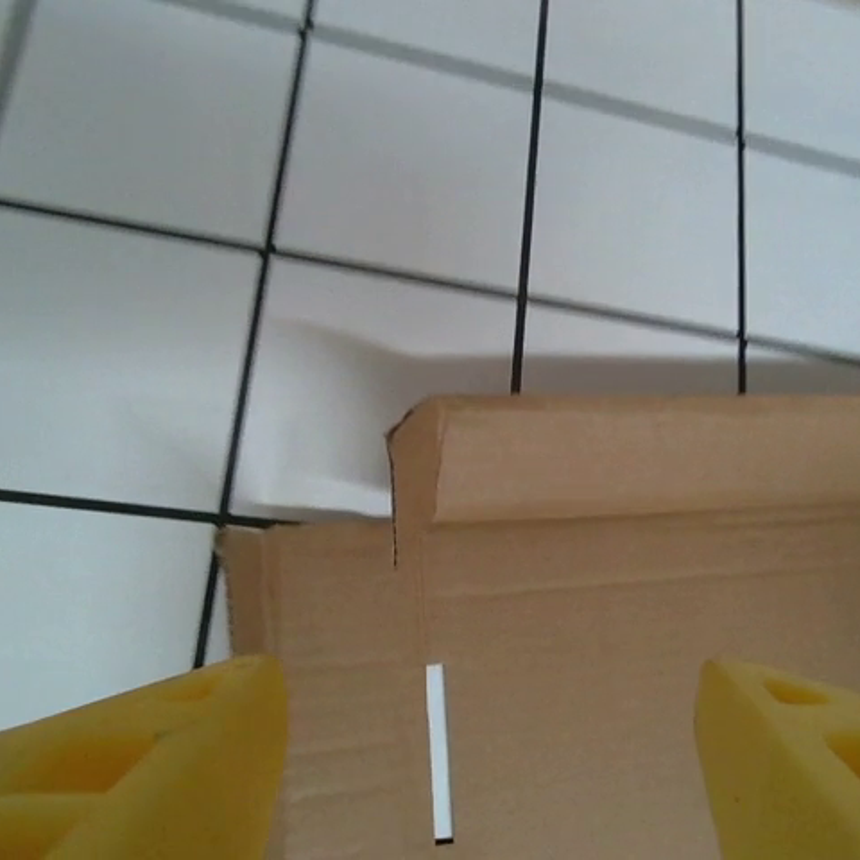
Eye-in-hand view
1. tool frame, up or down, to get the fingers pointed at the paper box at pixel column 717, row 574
down
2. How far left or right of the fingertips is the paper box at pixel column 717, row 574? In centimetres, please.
9.1cm to the right
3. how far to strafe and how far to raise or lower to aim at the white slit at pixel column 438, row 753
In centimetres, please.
1.6cm to the left, 13.2cm down
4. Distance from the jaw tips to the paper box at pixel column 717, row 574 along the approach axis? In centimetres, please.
roughly 15.7cm
